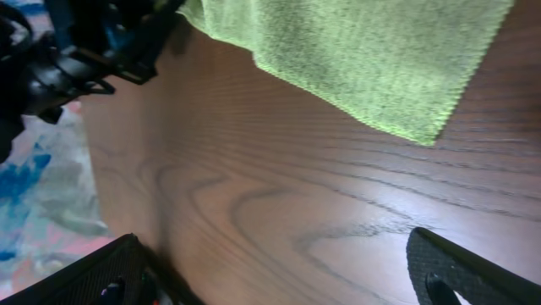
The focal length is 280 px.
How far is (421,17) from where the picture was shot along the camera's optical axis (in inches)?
5.21

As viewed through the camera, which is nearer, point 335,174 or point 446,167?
point 446,167

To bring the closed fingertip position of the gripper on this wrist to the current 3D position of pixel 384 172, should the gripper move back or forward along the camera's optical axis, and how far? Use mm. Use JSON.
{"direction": "forward", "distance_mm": 65}

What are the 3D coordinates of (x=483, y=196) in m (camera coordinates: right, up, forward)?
(0.100, -0.021, 0.126)

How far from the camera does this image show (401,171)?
0.15 m

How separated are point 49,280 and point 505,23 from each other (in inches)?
6.97

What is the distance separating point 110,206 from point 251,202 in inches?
26.00

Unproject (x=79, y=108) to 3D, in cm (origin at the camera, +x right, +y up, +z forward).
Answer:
(-75.8, 17.0, 109.0)

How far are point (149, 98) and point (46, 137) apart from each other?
913mm

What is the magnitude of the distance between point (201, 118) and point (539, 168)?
270 millimetres

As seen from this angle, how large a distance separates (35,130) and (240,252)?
1.12 meters

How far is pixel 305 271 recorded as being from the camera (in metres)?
0.22

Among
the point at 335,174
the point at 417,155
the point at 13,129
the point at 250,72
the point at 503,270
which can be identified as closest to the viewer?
the point at 503,270

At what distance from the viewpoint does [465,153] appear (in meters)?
0.13

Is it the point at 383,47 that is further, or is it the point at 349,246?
the point at 349,246

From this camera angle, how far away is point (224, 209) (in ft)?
0.99

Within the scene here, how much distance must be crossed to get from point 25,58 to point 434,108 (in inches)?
12.94

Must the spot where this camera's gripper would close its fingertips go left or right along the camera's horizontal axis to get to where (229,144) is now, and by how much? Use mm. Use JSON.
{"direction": "left", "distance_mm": 38}

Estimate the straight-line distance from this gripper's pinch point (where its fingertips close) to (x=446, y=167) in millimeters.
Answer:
101

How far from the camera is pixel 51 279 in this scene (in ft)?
0.22

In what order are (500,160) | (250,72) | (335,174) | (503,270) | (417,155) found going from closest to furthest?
(503,270) → (500,160) → (417,155) → (335,174) → (250,72)

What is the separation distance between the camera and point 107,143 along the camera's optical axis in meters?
0.66

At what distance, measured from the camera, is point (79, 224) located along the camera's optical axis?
1.05 metres

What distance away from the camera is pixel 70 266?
0.237 ft

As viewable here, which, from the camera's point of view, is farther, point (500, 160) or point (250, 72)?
point (250, 72)

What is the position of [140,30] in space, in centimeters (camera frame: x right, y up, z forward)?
(-11.1, 10.5, 23.7)

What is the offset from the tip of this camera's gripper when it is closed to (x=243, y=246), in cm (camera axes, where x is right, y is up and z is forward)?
(-2.6, -6.4, 19.1)
